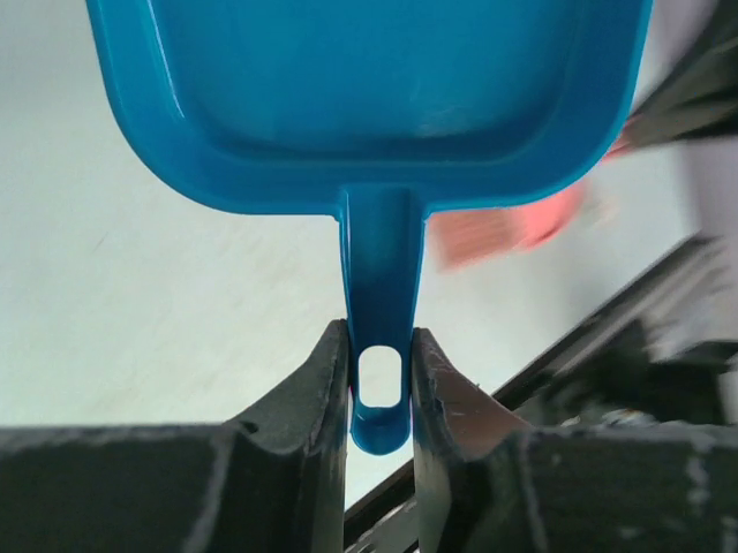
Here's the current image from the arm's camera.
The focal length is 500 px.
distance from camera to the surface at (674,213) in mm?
643 millimetres

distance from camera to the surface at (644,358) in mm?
586 millimetres

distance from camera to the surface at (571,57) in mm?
120 millimetres

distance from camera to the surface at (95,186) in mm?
303 millimetres

